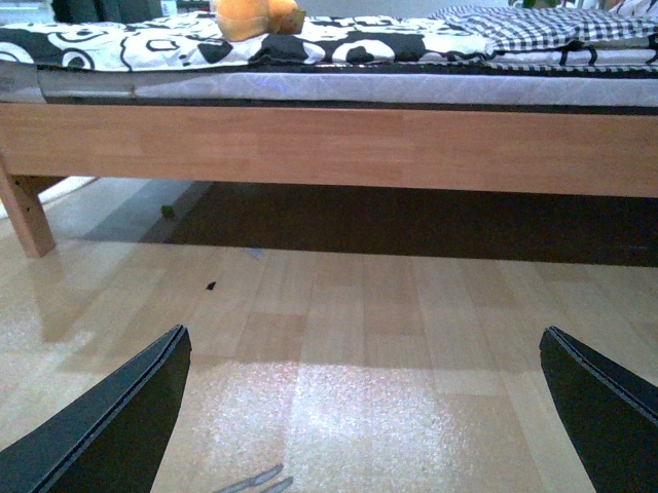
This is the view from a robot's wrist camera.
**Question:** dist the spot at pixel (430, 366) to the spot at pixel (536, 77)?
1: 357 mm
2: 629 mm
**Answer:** 2

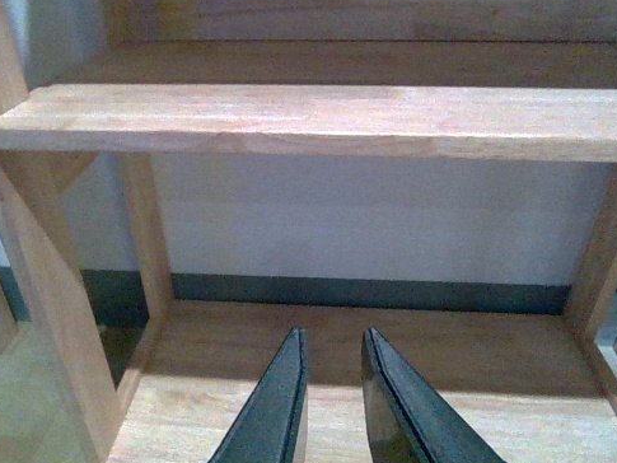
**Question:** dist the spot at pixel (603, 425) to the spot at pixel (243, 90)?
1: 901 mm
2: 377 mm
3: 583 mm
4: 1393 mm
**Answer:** 3

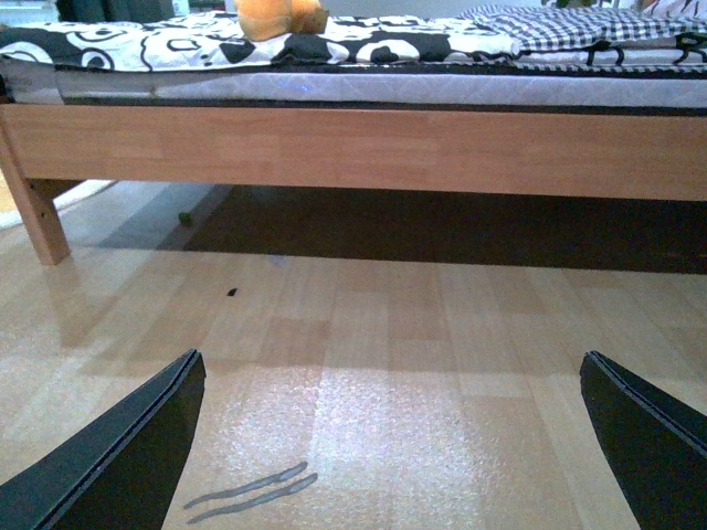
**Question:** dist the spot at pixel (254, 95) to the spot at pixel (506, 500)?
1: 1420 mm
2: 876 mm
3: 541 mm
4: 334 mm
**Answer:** 2

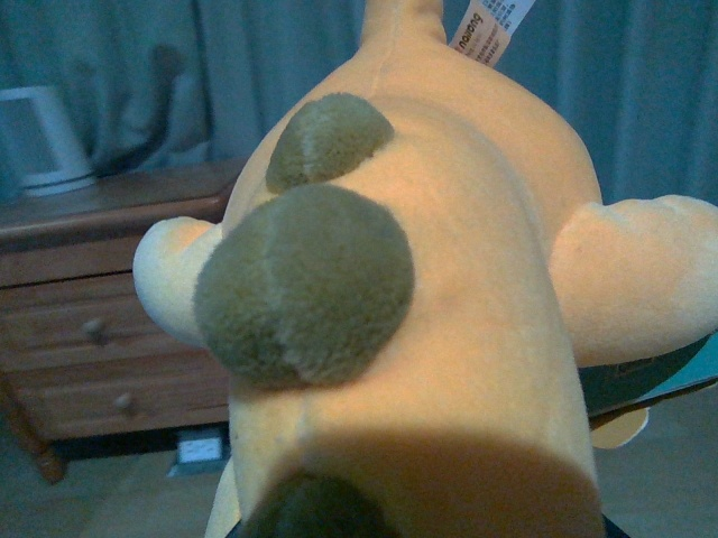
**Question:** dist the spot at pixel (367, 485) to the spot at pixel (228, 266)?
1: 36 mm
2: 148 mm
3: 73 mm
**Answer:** 1

